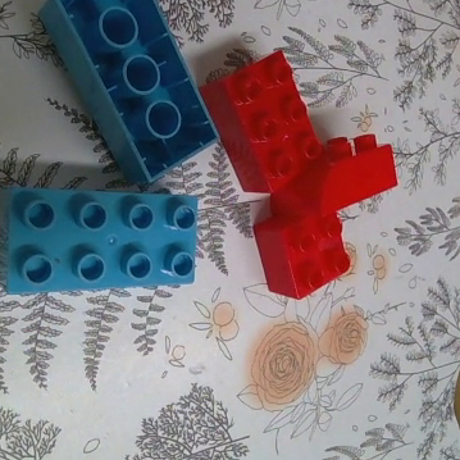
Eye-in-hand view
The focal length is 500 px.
Setting something down next to the red lego seen at <255, 105> but not between the blue lego seen at <104, 22> and the red lego seen at <255, 105>, which side of the red lego seen at <255, 105> should it go, right or left?
right
Suppose someone at the camera is told the blue lego seen at <104, 22> is rightward of the red lego seen at <255, 105>. Were they told the truth?
no
